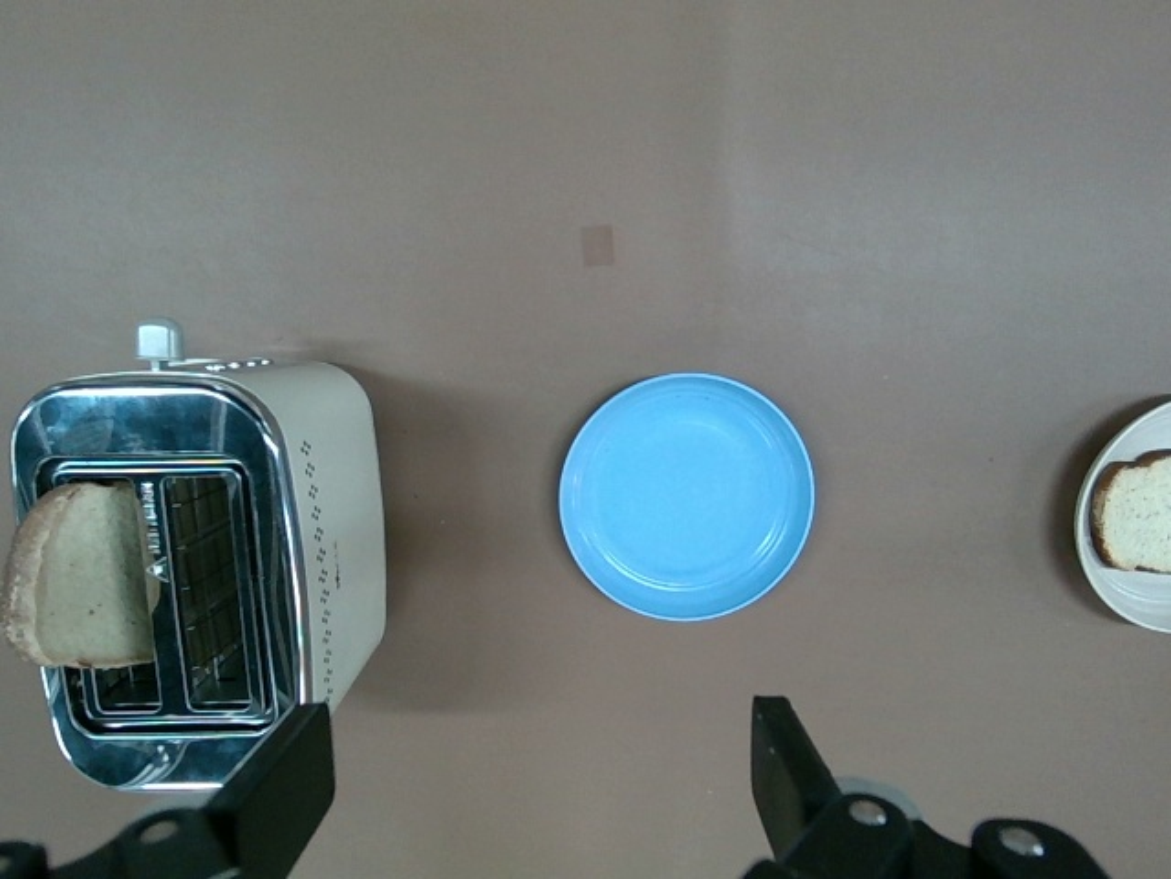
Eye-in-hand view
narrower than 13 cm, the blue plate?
no
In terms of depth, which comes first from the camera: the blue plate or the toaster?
the toaster
